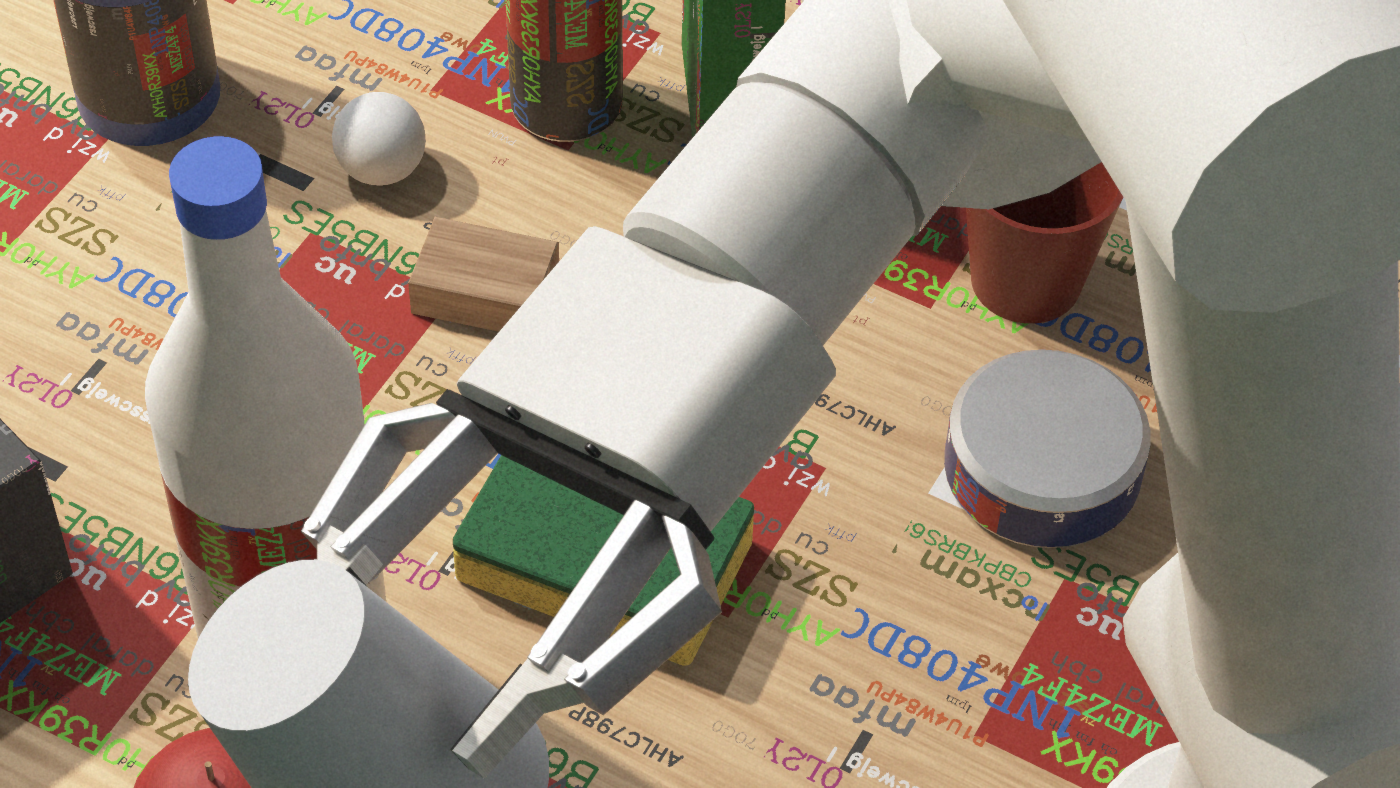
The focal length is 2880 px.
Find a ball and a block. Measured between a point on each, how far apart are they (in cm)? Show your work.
Ball: at (378, 138), depth ≈ 129.9 cm
Block: at (477, 273), depth ≈ 127.2 cm
Offset in the image plane ≈ 7.8 cm
Depth offset = 129.9 - 127.2 = 2.7 cm
Distance = sqrt(offset in the image plane^2 + depth offset^2) = sqrt(7.8^2 + 2.7^2) = 8.3 cm
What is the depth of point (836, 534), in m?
1.22
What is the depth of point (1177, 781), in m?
1.03
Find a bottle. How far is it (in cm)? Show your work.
Position in the image: (243, 387)
Opposite edges: (145, 400), (353, 355)
Size in the image = sqrt((353 - 145)^2 + (400 - 355)^2) = 213 px
Actual size ≈ 7.5 cm
Distance = focal length * actual size / size in the image = 2880 * 7.5 / 213 = 101.4 cm
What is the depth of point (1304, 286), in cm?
68.8
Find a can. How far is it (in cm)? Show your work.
Position in the image: (1046, 448)
Opposite edges: (948, 427), (1144, 469)
Size in the image = sqrt((1144 - 948)^2 + (469 - 427)^2) = 200 px
Actual size ≈ 8.4 cm
Distance = focal length * actual size / size in the image = 2880 * 8.4 / 200 = 121.0 cm
